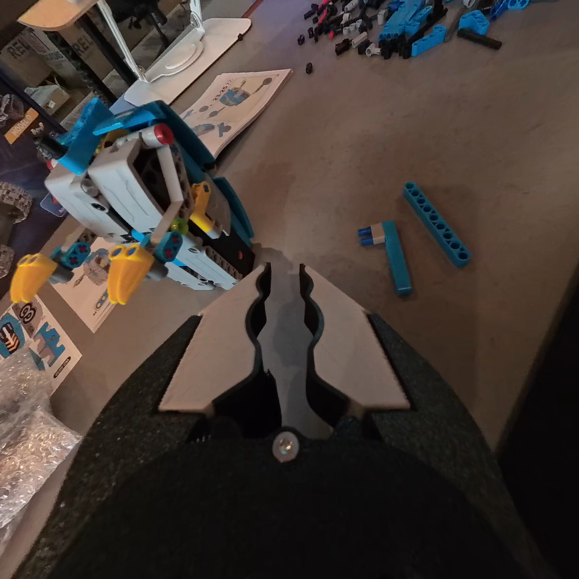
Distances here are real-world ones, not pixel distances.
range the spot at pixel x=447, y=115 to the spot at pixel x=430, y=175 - 64 millimetres
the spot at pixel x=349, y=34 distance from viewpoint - 290 millimetres
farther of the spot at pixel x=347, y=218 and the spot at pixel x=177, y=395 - the spot at pixel x=347, y=218
